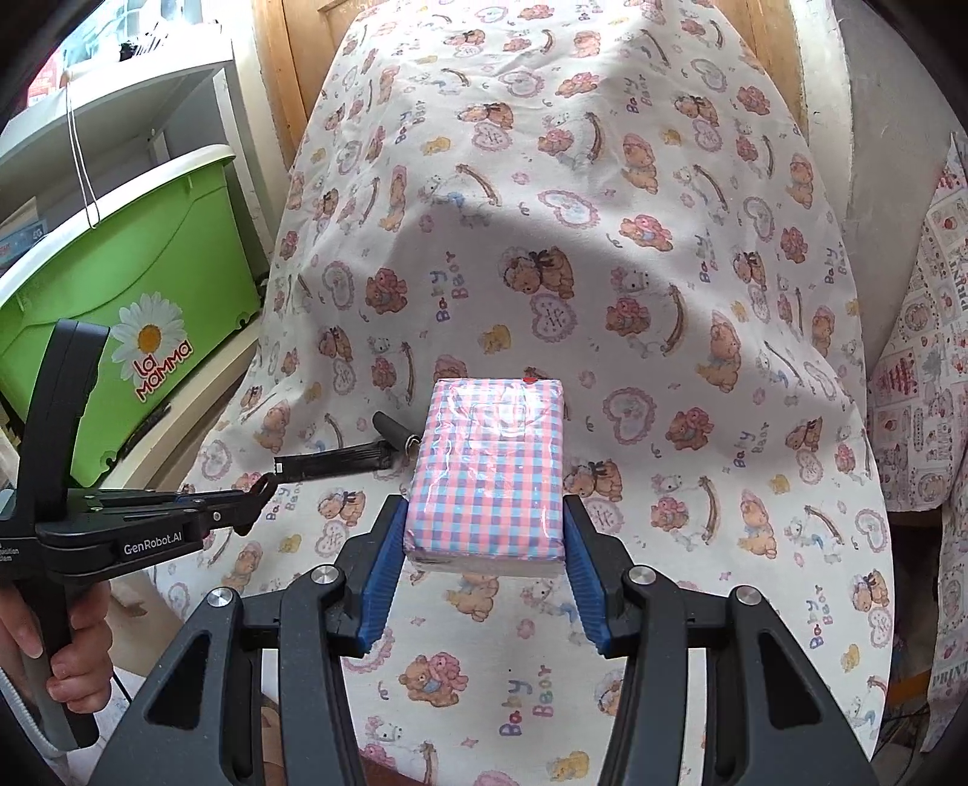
Can I get the width of the checked tissue pack at <490, 466>?
A. 1.0 inches B. 1.9 inches
-> B.
Range to the checked tissue pack at <490, 466>?
A. 4.7 inches B. 1.3 inches C. 2.4 inches D. 0.7 inches
-> A.
